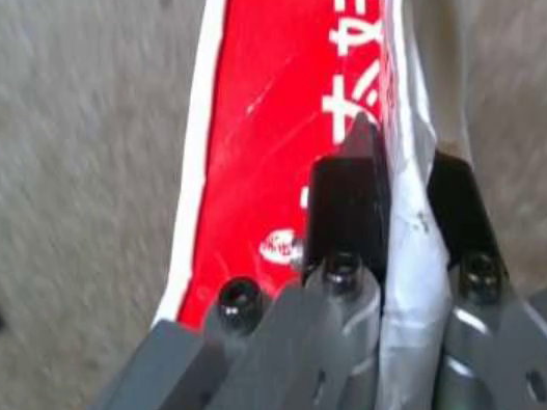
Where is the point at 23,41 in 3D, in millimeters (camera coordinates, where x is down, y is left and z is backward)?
(-57, 113, -242)

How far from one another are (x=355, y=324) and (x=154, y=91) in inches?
6.34

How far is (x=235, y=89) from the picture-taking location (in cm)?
14.8

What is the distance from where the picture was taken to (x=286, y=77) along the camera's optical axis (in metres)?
0.145

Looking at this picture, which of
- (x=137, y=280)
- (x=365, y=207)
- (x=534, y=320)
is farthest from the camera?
(x=137, y=280)

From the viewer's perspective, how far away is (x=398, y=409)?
0.099 m

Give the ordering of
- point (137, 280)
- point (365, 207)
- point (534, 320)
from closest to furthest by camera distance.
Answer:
point (534, 320), point (365, 207), point (137, 280)

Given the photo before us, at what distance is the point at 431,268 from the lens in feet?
0.310

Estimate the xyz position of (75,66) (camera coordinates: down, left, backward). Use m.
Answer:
(-0.047, 0.088, -0.236)

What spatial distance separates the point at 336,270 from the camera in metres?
0.095

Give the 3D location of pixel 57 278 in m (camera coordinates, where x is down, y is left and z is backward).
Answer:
(0.022, 0.086, -0.219)

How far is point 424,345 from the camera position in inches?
3.69

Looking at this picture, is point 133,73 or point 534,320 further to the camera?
point 133,73

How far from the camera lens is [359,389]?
9.7cm

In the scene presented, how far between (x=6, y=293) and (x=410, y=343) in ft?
0.604

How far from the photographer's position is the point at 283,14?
15.0 cm

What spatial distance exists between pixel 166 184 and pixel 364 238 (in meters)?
0.132

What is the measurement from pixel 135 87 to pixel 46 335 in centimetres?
8.4

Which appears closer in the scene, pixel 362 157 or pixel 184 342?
pixel 184 342

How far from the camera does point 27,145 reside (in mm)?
232

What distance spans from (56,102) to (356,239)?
17.6 cm

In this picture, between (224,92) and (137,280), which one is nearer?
(224,92)

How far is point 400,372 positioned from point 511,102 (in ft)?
0.458
